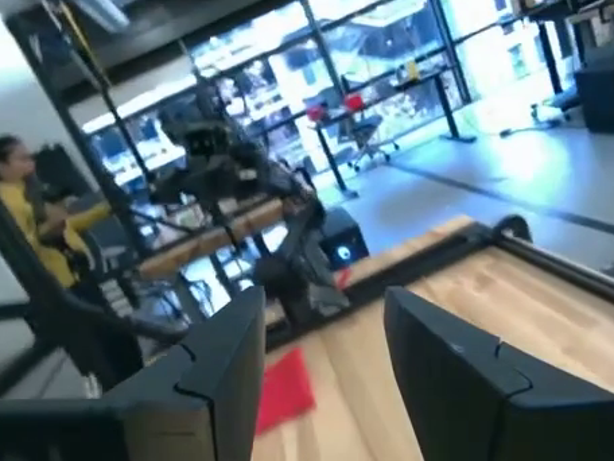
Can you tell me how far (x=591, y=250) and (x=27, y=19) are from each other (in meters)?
4.511

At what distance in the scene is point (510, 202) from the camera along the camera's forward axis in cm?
320.9

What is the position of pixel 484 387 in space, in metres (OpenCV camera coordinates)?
(0.026, 0.023, 0.064)

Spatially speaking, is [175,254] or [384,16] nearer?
[175,254]

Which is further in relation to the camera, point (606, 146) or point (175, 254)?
point (606, 146)

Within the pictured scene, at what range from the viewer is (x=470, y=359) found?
2.72 inches

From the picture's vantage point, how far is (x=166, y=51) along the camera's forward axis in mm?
4467

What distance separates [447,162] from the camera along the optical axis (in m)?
4.712

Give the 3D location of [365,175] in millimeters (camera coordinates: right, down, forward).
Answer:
(683, -638, 5159)

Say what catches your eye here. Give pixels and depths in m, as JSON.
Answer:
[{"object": "cloth", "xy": [286, 386], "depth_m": 0.678}]

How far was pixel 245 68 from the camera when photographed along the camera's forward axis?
463.9cm

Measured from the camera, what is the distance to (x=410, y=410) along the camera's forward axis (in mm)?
92

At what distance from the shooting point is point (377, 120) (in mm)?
4991

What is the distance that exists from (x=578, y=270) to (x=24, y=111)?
4.079m

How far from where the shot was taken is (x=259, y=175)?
598mm

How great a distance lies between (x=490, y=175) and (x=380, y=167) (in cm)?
154.7

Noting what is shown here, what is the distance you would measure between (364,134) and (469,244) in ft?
14.076

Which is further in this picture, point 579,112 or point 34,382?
point 579,112
